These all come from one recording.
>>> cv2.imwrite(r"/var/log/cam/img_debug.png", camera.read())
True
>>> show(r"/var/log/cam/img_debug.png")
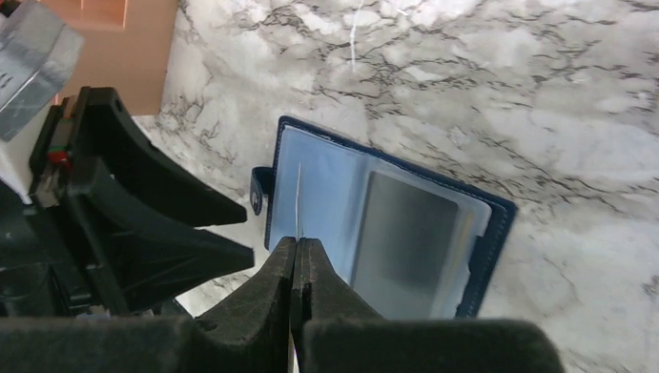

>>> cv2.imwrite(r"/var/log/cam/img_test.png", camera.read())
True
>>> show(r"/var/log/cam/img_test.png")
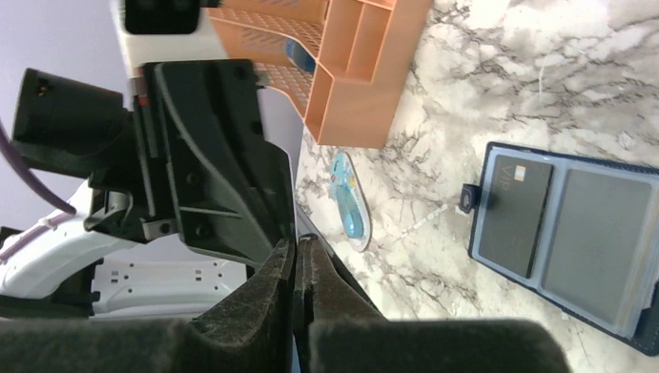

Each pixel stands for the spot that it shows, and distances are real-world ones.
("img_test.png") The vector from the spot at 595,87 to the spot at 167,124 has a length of 26.7 cm.
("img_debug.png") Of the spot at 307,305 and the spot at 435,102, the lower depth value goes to the spot at 307,305.
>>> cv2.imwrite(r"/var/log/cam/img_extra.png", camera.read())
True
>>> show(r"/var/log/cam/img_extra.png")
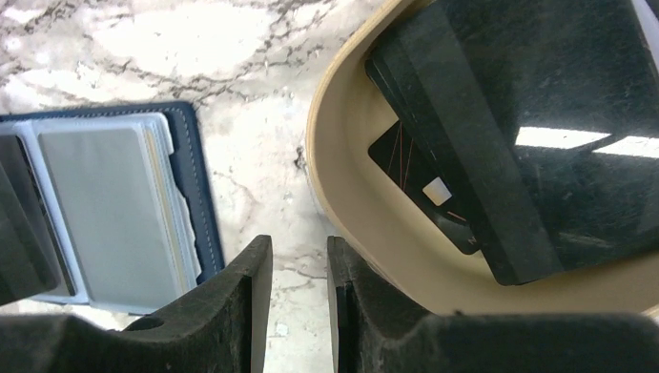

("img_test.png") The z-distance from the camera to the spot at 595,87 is 27.3 cm.
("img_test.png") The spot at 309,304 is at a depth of 8.5 cm.
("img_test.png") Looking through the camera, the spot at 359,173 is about 59.2 cm away.
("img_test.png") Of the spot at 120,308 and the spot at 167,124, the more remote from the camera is the spot at 120,308.
